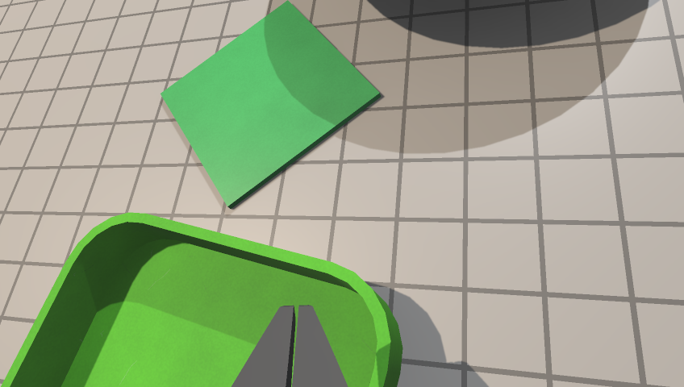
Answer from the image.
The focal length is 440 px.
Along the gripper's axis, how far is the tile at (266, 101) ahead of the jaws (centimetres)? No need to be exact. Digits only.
11

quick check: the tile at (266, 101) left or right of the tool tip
left

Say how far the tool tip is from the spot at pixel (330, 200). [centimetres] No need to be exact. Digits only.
7

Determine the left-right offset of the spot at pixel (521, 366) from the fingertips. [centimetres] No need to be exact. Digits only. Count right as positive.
+6

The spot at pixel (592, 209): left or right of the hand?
right

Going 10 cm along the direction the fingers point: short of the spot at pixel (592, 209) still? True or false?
False

